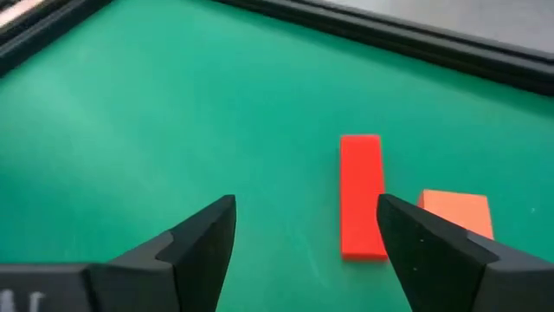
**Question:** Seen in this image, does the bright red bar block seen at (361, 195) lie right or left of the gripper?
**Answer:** Right.

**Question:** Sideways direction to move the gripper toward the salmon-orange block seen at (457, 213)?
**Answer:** Right.

